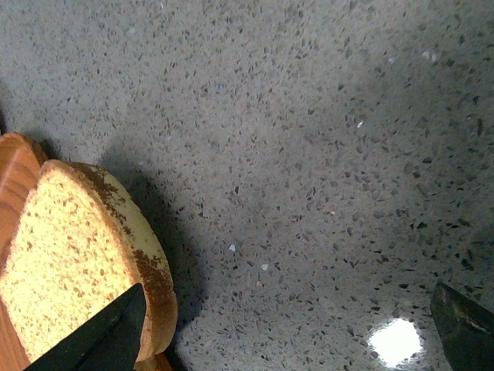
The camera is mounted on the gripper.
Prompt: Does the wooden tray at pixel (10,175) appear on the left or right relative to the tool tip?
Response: I'd say left.

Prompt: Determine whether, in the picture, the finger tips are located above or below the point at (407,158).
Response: The finger tips appear below the point at (407,158) in the picture.

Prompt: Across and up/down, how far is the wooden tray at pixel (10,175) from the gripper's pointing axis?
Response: Shift 7.2 inches to the left and 1.2 inches down.

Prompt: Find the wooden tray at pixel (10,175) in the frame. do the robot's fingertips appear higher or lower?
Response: The robot's fingertips are lower in the frame.

